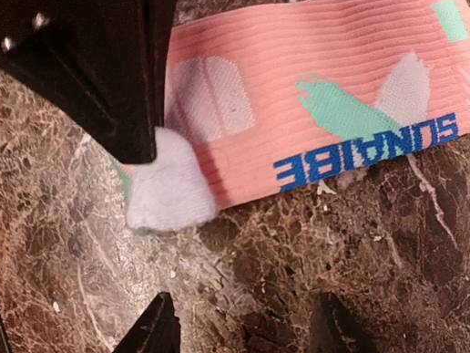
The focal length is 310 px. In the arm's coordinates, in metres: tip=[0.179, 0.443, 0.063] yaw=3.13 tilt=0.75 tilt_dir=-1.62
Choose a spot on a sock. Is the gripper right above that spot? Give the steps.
Sock: pixel (291, 95)
Where the gripper would land: (242, 287)
Error right in the picture ~ 0.019 m
Error up in the picture ~ 0.077 m
Picture right, in the arm's axes = (cos(yaw), sin(yaw)) = (cos(3.13), sin(3.13)) = (-1.000, 0.012)
Picture up, in the arm's axes = (-sin(yaw), cos(yaw)) = (-0.012, -1.000)
Move = error right * picture right + error up * picture up = 0.019 * (-1.000, 0.012) + 0.077 * (-0.012, -1.000) = (-0.020, -0.077) m
Goal = tip + move = (0.179, 0.443) + (-0.020, -0.077) = (0.159, 0.366) m
Length of the move = sqrt((-0.020)**2 + (-0.077)**2) = 0.080 m
Lined up (within 0.02 m)? 0.080 >= 0.02, so no
